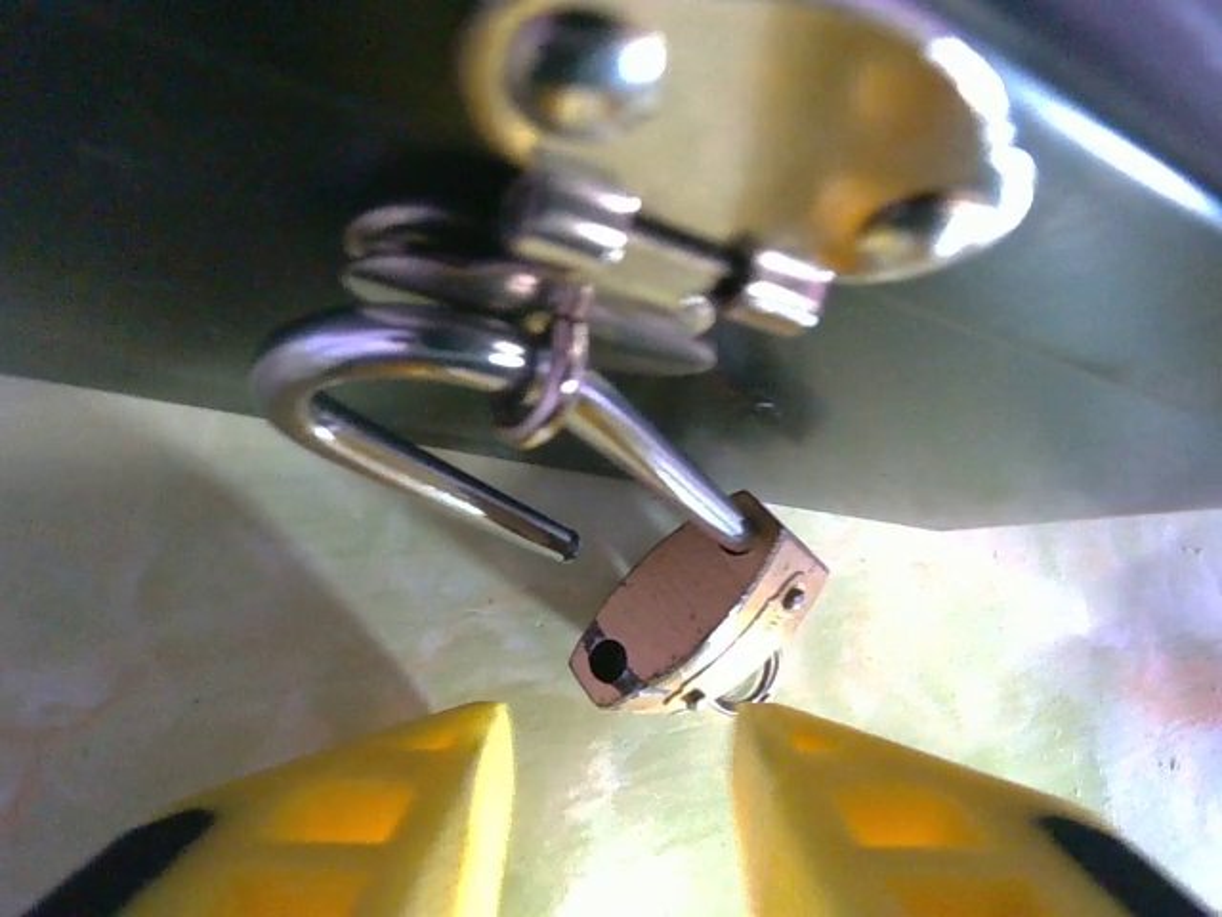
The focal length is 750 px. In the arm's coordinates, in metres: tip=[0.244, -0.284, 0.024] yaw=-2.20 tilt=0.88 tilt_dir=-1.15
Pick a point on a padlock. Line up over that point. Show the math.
Padlock: pixel (695, 621)
Going straight down, the gripper lands at: (619, 692)
Offset right in the picture ~ 0.006 m
Offset up in the picture ~ 0.009 m
Picture right, in the arm's axes = (cos(yaw), sin(yaw)) = (cos(-2.20), sin(-2.20)) = (-0.589, -0.808)
Picture up, in the arm's axes = (-sin(yaw), cos(yaw)) = (0.808, -0.589)
Move = offset right * picture right + offset up * picture up = 0.006 * (-0.589, -0.808) + 0.009 * (0.808, -0.589) = (0.004, -0.010) m
Target = tip + move = (0.244, -0.284) + (0.004, -0.010) = (0.248, -0.294) m
Length of the move = sqrt(0.004**2 + (-0.010)**2) = 0.011 m
Already lined up (within 0.02 m)? 0.011 < 0.02, so yes
